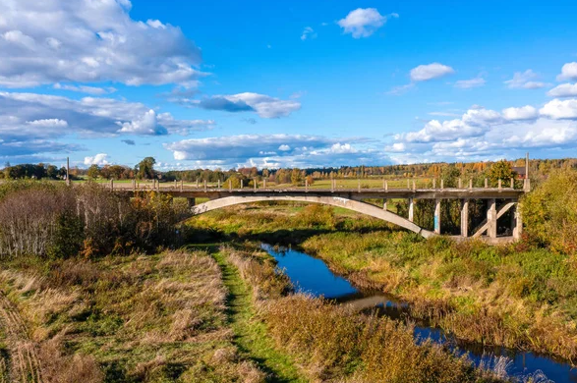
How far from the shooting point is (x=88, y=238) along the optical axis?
26655mm

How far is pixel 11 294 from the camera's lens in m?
18.4

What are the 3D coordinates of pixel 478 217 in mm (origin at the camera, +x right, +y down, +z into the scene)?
(20810, 2868, 42826)

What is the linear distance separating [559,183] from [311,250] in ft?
70.8

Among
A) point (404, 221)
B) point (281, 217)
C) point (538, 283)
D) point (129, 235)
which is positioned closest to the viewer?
point (538, 283)

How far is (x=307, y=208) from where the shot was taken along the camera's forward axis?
2084 inches

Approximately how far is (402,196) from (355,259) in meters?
7.90

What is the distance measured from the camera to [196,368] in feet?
39.5

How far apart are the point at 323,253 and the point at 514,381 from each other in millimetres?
23590

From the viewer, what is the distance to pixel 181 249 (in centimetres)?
2967

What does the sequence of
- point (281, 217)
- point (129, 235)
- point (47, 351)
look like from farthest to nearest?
point (281, 217) → point (129, 235) → point (47, 351)

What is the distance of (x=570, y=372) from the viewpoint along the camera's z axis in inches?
608

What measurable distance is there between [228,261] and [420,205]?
25802 millimetres

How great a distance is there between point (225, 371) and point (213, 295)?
7.46 meters

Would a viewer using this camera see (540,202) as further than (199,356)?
Yes

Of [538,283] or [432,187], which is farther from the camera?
[432,187]

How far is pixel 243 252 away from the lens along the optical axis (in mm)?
31398

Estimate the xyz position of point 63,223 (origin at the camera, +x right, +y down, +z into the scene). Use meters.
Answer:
(-14.99, 2.13, 26.04)

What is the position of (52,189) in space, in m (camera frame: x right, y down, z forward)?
(-17.93, -0.18, 29.73)

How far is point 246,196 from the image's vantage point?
3616 cm

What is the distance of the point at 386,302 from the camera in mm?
23578

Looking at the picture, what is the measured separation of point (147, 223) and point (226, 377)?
70.1ft

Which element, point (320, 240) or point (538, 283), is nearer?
point (538, 283)
